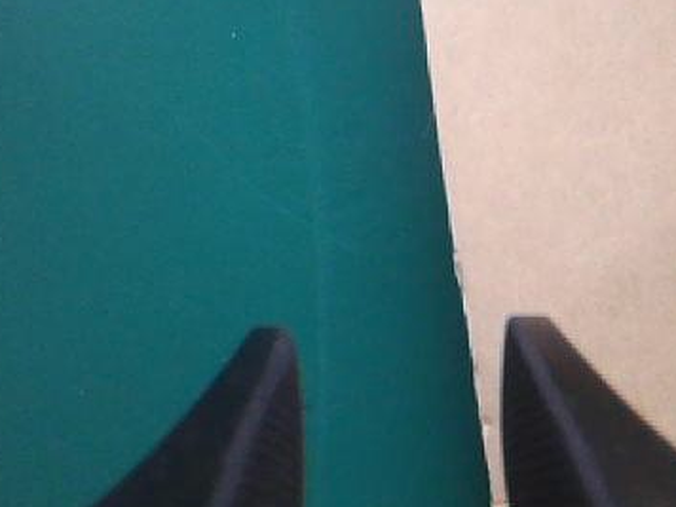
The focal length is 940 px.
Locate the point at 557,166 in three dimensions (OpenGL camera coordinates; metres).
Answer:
(0.077, 0.031, -0.326)

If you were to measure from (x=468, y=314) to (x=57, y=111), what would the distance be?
0.212 meters

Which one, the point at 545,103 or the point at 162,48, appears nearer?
the point at 545,103

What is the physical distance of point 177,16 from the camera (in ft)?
1.328

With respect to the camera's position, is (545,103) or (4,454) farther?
(4,454)

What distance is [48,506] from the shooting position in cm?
40.1

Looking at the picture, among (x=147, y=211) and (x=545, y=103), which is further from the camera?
(x=147, y=211)

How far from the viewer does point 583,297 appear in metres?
0.318

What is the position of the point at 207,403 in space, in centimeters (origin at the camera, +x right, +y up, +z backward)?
(-1.3, -1.5, -9.9)

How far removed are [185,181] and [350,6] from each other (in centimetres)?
10.0

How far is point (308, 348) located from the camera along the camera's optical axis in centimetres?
36.3

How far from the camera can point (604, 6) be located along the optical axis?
327 mm

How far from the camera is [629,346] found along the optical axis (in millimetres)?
311

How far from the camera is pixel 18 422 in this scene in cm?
41.1

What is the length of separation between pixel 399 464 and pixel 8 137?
231mm

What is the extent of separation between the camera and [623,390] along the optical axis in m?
0.311

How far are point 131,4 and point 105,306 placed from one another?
5.24 inches

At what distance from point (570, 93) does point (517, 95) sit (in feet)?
0.062

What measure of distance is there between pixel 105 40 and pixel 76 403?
0.156 metres

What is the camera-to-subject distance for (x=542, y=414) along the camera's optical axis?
9.5 centimetres

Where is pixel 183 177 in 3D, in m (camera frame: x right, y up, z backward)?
(-0.064, 0.032, -0.394)
